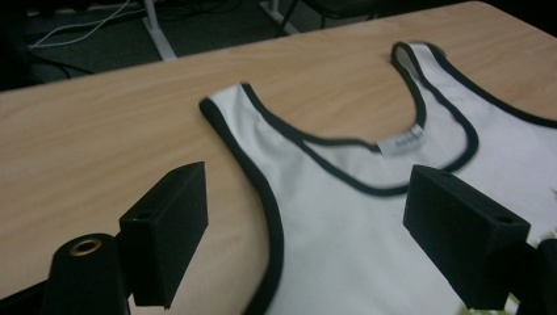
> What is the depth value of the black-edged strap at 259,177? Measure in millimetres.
204
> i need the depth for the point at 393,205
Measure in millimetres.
206
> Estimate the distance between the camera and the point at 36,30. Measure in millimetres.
1457
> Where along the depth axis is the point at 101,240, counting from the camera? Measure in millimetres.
62
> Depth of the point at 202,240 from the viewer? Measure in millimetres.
173
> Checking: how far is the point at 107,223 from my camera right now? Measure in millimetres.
173
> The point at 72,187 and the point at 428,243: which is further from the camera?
point at 72,187
